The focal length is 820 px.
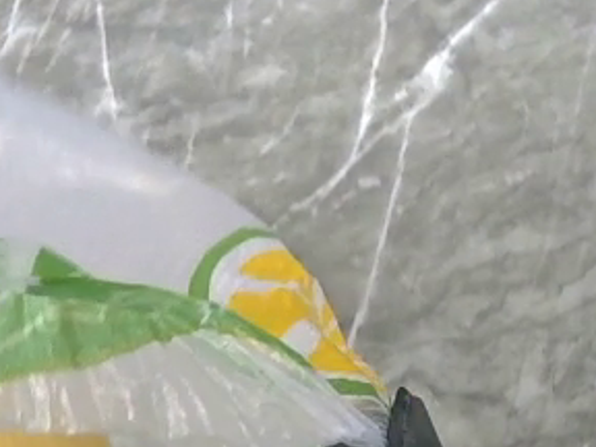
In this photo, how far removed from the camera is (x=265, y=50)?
0.376 metres

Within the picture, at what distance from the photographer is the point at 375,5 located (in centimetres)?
36.5

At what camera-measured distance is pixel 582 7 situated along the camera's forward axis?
32.6 centimetres

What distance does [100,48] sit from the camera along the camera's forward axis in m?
0.414

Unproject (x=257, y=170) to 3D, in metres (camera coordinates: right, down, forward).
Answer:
(-0.016, -0.021, 0.352)

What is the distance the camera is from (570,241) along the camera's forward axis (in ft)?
0.946

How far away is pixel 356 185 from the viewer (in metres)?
0.331

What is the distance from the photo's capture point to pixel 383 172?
12.95 inches

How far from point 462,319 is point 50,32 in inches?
10.22

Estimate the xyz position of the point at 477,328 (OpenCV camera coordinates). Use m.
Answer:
(0.065, 0.038, 0.288)

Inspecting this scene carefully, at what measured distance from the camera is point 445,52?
0.341 metres

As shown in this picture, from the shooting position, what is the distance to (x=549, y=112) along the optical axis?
0.313m

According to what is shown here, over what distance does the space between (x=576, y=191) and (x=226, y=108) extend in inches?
6.21

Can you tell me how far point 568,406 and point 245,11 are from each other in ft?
0.761

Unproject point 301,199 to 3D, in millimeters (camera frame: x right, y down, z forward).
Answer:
(2, -9, 338)

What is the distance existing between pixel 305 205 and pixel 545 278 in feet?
0.337

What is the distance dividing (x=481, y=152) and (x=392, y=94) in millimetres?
48
